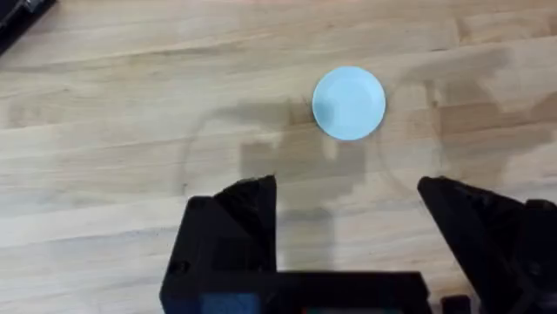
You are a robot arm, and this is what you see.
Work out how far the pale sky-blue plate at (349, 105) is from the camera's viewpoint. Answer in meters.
It's about 0.502m away.
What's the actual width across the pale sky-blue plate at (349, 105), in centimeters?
11.4cm or so.
